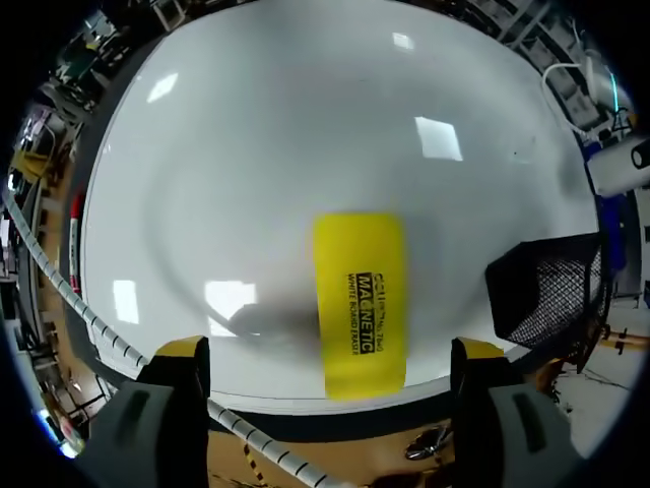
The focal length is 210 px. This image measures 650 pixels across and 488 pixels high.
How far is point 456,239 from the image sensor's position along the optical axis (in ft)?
0.466

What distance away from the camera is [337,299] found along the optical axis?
10.9 centimetres

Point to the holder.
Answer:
[554,290]

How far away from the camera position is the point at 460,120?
15.1cm

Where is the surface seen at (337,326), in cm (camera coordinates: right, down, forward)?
(0.4, 4.1, 10.8)

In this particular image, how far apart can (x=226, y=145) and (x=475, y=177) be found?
20.8 cm

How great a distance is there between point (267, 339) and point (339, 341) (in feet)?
0.181

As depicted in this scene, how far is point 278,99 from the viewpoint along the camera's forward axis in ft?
0.475

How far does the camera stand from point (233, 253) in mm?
135

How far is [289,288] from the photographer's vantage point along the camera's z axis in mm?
136

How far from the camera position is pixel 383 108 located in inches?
5.80

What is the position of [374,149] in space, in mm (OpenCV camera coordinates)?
(32, -73, 144)

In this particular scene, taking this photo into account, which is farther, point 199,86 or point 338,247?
point 199,86

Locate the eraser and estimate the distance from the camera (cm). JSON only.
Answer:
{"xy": [362, 303], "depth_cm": 10.9}

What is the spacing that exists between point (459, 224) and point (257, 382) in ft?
0.637

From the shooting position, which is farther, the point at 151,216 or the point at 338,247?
the point at 151,216

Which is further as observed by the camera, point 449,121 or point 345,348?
point 449,121

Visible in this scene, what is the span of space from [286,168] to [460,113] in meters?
0.178

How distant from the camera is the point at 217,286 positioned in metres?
0.133
